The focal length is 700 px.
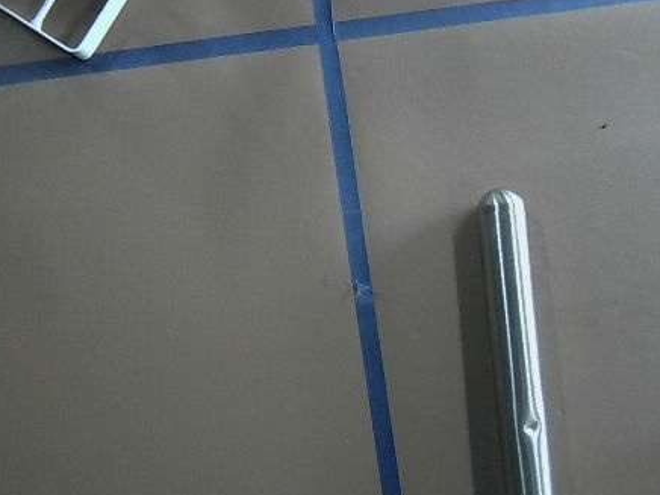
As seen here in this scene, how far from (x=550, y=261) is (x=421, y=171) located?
82 millimetres

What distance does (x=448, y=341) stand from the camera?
36.2 cm

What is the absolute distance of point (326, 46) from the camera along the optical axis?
0.37 m

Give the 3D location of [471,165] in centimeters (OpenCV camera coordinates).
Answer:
(7.3, -4.2, 36.3)

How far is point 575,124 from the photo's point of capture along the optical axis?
36.2cm

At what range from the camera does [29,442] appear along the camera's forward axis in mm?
366

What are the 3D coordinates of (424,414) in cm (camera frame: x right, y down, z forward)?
(4.9, 8.7, 36.1)

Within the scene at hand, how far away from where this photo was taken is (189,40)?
1.206 ft

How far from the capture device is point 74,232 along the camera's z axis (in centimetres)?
36.7

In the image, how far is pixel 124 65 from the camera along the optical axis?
36.8cm

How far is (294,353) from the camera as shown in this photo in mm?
364

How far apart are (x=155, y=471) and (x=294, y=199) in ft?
0.52

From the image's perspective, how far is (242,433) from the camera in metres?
0.36

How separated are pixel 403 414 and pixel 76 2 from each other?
268mm

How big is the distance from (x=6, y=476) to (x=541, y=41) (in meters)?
0.35

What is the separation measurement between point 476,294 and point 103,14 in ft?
0.77

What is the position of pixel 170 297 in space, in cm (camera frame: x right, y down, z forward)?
(-8.2, 2.6, 36.6)

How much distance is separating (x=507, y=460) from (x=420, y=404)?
0.05 m
